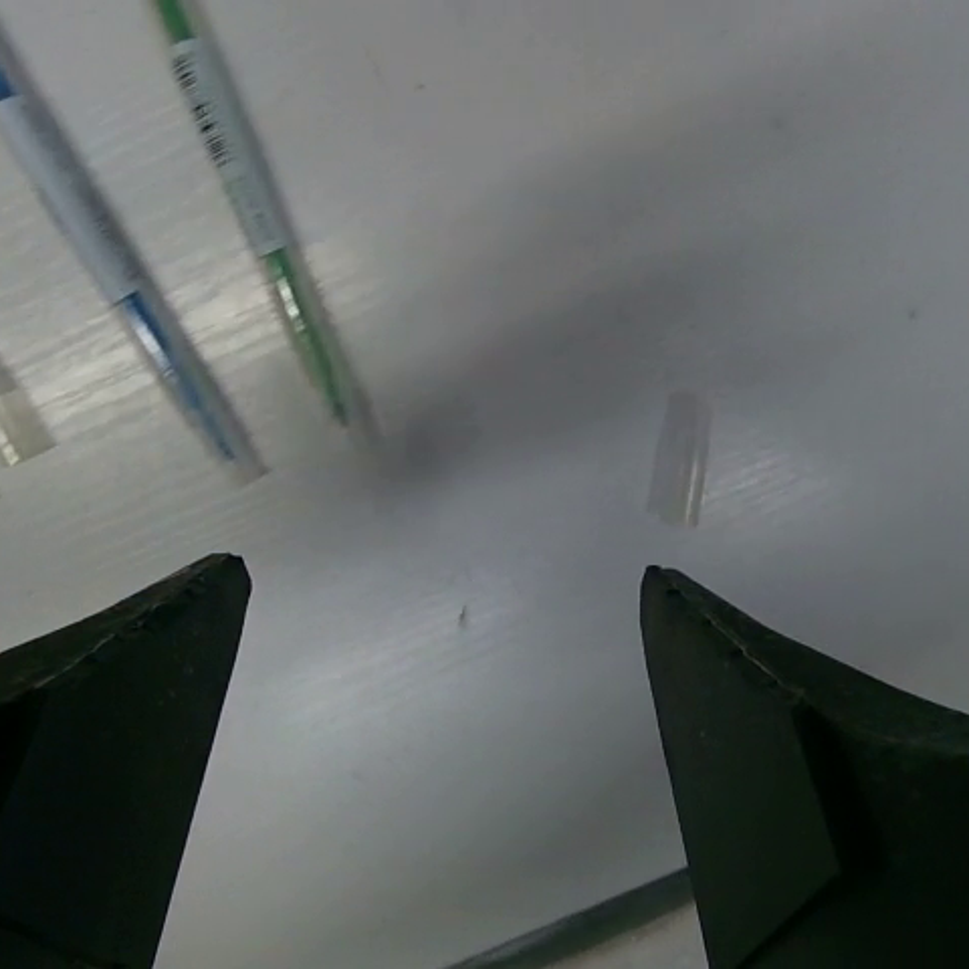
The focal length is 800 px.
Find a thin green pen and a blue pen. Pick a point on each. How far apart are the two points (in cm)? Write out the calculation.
Thin green pen: pixel (198, 71), depth: about 18.1 cm
Blue pen: pixel (37, 142), depth: about 18.1 cm
Gap across the image: about 4.1 cm
Depth gap = 18.1 - 18.1 = 0.0 cm
Distance = sqrt(gap across the image^2 + depth gap^2) = sqrt(4.1^2 + 0.0^2) = 4.1 cm
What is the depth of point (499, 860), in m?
0.242
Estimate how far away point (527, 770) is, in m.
0.235
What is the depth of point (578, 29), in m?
0.185
